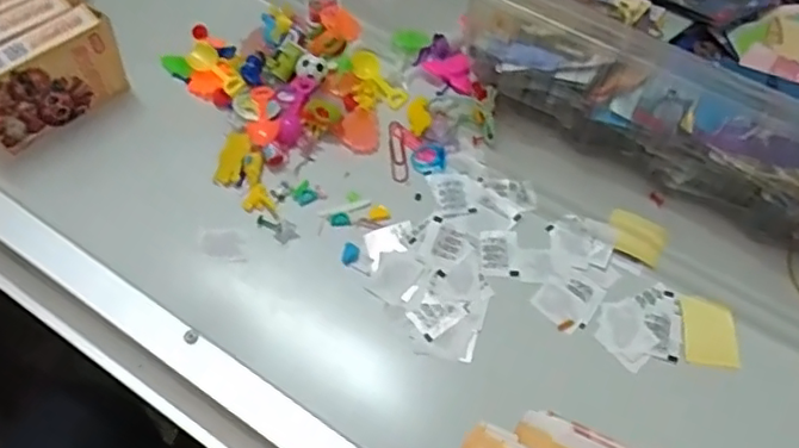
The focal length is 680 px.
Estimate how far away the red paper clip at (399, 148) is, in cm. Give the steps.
Edge pixels: (394, 121), (401, 183)
Actual size ≈ 4.2 cm
Size in pixels = √((401 − 394)² + (183 − 121)²) = 62 px
Distance = focal length × actual size ÷ size in pixels = 680 × 4.2 ÷ 62 = 46.1 cm
